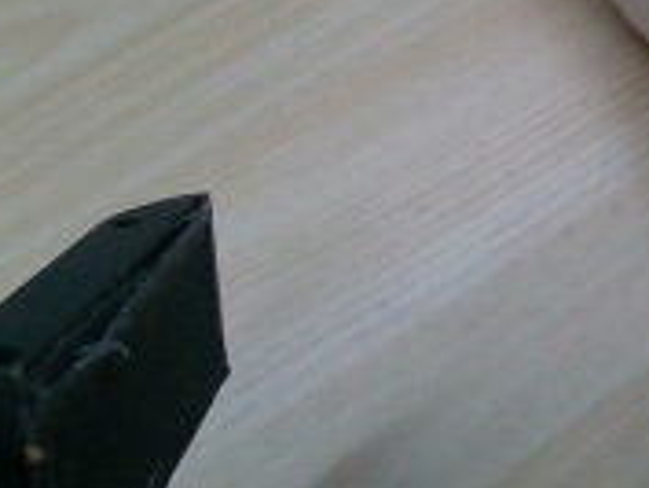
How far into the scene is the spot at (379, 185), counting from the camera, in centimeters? 14.8
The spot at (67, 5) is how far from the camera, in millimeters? 189
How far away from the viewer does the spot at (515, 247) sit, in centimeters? 13.6
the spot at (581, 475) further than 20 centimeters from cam No
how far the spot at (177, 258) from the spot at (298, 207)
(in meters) 0.063
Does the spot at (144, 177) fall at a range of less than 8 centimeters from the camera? No
